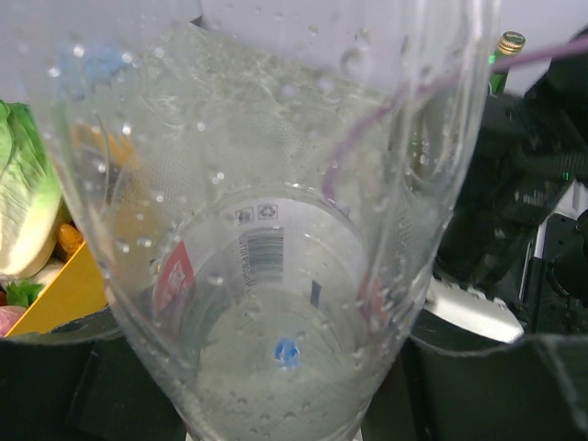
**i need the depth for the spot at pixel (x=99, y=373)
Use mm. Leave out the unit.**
61

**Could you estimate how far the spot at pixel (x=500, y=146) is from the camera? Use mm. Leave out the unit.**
209

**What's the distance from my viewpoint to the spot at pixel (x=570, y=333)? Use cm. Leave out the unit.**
40.3

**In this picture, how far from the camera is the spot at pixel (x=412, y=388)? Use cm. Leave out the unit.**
6.4

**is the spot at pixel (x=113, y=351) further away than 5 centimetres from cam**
Yes.

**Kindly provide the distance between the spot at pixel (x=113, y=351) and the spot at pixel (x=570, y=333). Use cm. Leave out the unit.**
49.5

